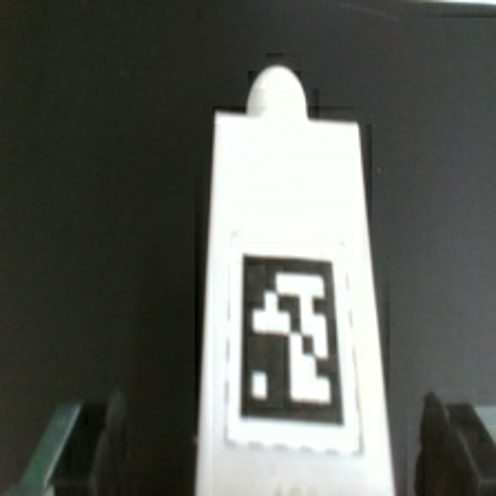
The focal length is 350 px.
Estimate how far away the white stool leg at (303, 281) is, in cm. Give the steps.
Real span ≈ 3.5 cm
Edge pixels: (207, 281), (373, 281)
Span in the image = 373 − 207 = 166 px
Depth = focal length × real span / span in the image = 350 × 3.5 / 166 = 7.4 cm
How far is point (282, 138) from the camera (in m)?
0.09
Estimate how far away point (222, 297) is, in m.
0.07
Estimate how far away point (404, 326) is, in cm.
10.8
